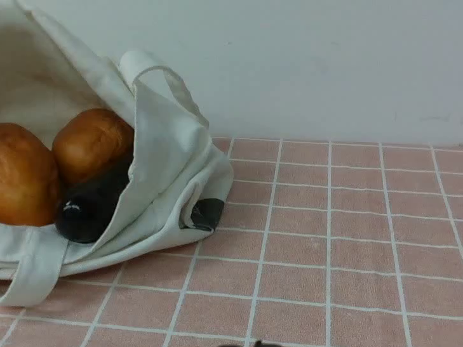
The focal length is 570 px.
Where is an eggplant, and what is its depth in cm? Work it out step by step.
Pixel: (87, 207)
Edges: (76, 184), (116, 204)
Span in pixels = √((116 - 76)² + (204 - 184)²) = 45 px
Actual span ≈ 3.0 cm
Distance from the camera = focal length · actual span / span in pixels = 570 · 3.0 / 45 = 38.0 cm
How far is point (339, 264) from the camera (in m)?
0.428
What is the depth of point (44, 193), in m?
0.411
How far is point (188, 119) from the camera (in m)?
0.442
